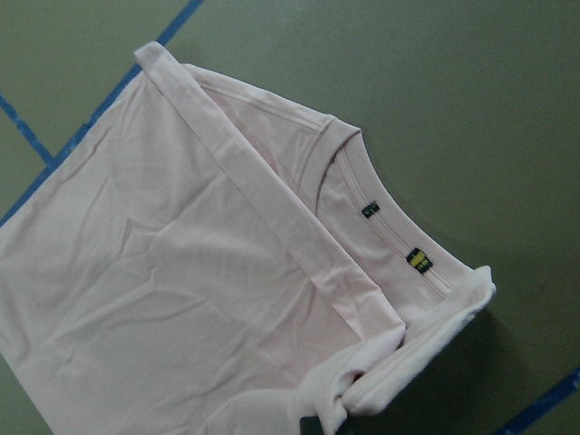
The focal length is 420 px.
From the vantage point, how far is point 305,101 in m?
0.329

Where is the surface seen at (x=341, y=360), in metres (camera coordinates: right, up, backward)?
(0.027, -0.079, -0.229)

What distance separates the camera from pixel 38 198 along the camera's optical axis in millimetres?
396

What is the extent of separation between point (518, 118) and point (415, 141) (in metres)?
0.068

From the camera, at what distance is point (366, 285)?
292 millimetres

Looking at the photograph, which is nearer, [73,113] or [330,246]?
[330,246]

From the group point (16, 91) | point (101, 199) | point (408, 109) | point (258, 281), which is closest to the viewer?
point (408, 109)

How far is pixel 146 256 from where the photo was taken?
0.361 m

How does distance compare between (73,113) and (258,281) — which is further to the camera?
(73,113)

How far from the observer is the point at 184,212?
352mm

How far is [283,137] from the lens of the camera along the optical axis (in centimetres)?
33.1

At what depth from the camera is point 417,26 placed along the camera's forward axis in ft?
1.009

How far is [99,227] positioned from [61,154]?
9.0cm

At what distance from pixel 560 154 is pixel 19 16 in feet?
1.635

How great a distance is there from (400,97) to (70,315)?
0.344 meters

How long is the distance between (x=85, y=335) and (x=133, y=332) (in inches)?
2.01

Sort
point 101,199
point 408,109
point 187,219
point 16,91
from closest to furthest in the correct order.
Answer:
point 408,109 → point 187,219 → point 101,199 → point 16,91

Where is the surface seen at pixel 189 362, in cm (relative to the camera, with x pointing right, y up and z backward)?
(-8.3, -12.1, -34.5)

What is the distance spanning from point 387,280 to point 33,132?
0.367m

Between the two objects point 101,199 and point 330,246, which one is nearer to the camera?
point 330,246

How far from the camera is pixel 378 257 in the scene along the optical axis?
29.8 centimetres

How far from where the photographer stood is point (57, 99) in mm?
406

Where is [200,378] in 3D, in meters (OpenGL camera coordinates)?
(-0.073, -0.131, -0.339)
